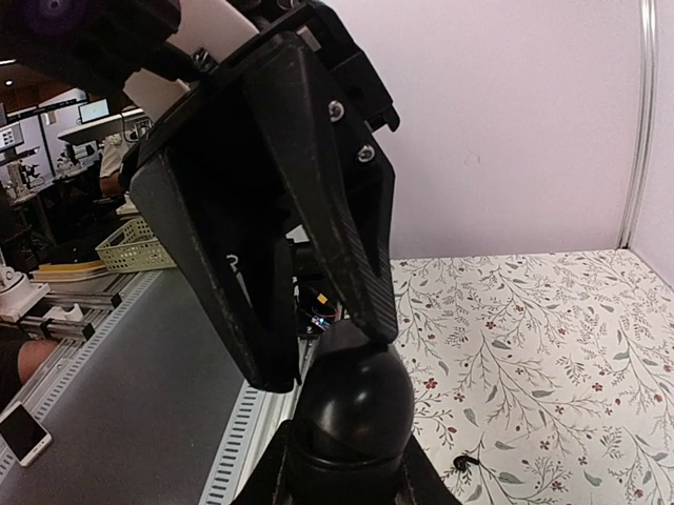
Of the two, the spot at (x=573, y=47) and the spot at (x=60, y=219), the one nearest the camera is the spot at (x=573, y=47).
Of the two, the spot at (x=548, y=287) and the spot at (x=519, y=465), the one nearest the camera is the spot at (x=519, y=465).
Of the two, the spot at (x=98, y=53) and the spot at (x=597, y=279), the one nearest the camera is the spot at (x=98, y=53).
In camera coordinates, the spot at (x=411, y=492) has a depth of 0.062 m.
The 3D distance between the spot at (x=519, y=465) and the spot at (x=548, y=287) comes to 0.392 m.
